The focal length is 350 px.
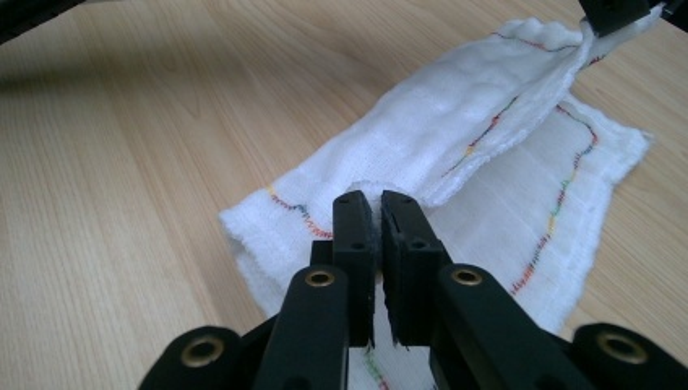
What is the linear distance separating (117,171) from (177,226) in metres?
0.050

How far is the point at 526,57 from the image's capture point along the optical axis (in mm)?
266

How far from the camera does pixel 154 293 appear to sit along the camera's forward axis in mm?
159

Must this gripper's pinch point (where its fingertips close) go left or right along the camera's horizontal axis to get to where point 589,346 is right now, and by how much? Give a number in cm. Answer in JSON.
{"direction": "right", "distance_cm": 2.9}

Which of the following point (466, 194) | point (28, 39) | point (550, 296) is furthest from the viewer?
point (28, 39)

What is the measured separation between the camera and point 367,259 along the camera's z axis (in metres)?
0.075

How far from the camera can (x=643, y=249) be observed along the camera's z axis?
0.677ft

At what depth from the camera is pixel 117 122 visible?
210mm

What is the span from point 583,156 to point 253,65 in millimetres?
236

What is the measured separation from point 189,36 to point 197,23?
0.059 ft

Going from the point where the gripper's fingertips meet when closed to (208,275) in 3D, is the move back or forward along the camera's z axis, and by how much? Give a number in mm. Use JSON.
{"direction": "forward", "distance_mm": 55}

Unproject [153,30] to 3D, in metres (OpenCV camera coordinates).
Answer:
(-0.142, -0.123, 0.262)

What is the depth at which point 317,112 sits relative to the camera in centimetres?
23.5

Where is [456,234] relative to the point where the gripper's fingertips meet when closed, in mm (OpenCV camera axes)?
(53, 16, 81)

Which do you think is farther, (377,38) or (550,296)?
(377,38)

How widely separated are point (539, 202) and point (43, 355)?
257mm

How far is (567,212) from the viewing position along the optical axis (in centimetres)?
21.1

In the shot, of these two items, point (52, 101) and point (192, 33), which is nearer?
point (52, 101)

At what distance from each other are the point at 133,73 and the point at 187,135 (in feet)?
0.227

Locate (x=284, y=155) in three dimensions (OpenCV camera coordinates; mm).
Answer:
(-35, -24, 212)

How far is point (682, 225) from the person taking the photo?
22.0cm

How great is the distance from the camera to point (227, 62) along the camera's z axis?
25.2 cm

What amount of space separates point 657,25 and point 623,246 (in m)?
0.308

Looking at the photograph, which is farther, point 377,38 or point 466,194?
point 377,38

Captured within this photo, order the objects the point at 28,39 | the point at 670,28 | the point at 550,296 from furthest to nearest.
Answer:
the point at 670,28 → the point at 28,39 → the point at 550,296

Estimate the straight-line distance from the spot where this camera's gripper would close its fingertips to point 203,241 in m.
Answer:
0.103

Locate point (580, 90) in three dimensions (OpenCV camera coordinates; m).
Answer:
(0.194, -0.086, 0.287)
